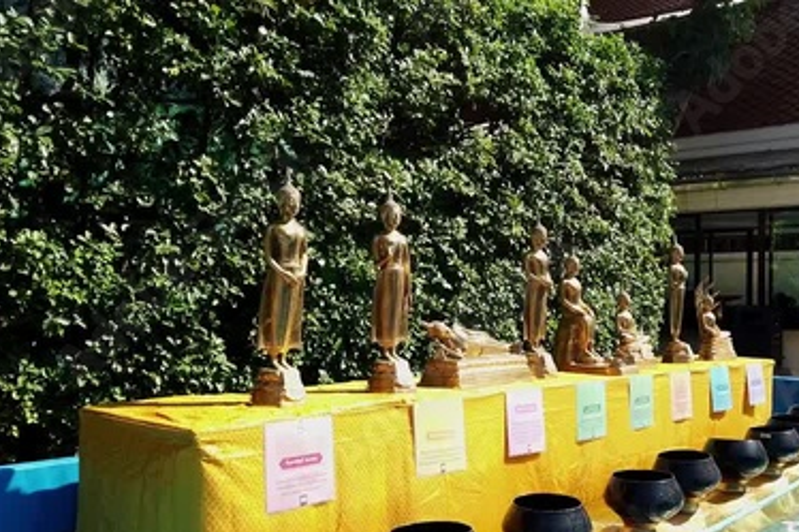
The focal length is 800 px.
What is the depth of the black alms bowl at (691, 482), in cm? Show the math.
Edges: (659, 453), (694, 512)
True span ≈ 27.9 cm
Span in pixels = √((694 - 659)² + (512 - 453)²) = 69 px
Distance = focal length × true span / span in pixels = 800 × 27.9 / 69 = 323.5 cm
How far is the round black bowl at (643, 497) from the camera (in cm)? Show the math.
Edges: (603, 497), (683, 497)
True span ≈ 28.8 cm
Span in pixels = 683 - 603 = 80 px
Distance = focal length × true span / span in pixels = 800 × 28.8 / 80 = 288.0 cm
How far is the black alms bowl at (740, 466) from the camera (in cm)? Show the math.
Edges: (706, 451), (766, 451)
True span ≈ 27.4 cm
Span in pixels = 766 - 706 = 60 px
Distance = focal length × true span / span in pixels = 800 × 27.4 / 60 = 365.3 cm
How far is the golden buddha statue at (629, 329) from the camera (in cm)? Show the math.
Edges: (621, 289), (637, 364)
True span ≈ 37.9 cm
Span in pixels = √((637 - 621)² + (364 - 289)²) = 77 px
Distance = focal length × true span / span in pixels = 800 × 37.9 / 77 = 393.8 cm
